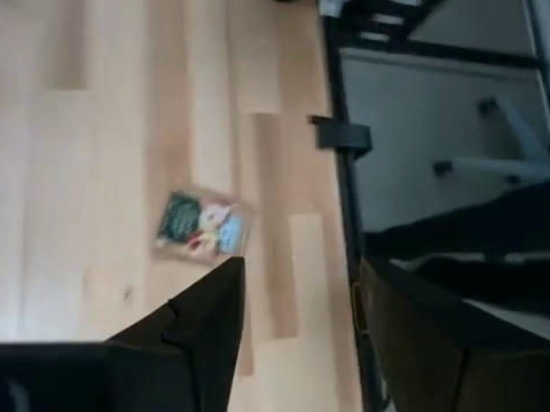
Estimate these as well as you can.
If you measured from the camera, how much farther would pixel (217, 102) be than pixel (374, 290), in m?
About 0.26 metres further away.

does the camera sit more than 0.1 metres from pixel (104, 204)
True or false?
True.

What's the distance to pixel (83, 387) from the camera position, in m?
I'd estimate 0.04 metres.

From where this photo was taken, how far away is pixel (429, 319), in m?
Around 0.07 metres.

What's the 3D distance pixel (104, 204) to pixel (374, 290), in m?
0.27 metres or so.

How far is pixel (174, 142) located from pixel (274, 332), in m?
Approximately 0.19 metres.

